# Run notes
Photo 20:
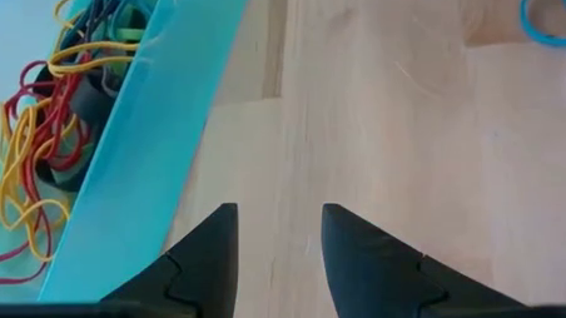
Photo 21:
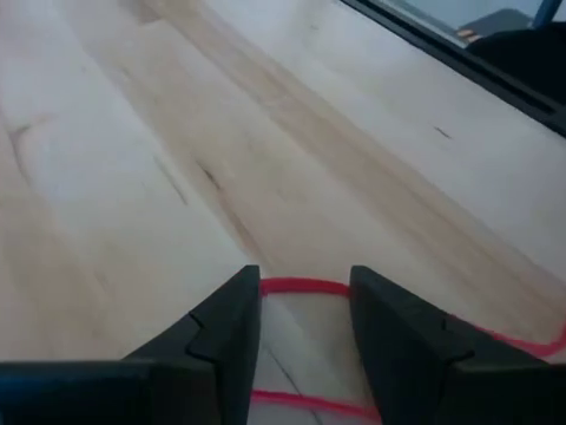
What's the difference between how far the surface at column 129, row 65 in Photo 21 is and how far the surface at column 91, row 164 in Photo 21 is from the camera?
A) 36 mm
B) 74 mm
A
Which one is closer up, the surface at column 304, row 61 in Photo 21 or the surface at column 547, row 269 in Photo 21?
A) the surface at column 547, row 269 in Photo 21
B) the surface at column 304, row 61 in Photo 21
A
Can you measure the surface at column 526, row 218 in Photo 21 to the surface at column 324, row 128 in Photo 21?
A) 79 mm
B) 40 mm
A
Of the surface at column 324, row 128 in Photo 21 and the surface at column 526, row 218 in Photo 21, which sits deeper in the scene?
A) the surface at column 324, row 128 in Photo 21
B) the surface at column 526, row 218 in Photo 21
A
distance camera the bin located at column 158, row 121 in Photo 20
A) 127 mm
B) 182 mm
B
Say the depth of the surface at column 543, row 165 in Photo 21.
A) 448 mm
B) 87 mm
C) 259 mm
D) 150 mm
D
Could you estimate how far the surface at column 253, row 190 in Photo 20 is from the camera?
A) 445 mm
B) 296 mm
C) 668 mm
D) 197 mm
D
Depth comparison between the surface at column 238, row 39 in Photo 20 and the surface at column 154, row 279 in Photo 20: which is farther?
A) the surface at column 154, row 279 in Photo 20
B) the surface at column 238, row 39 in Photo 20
B
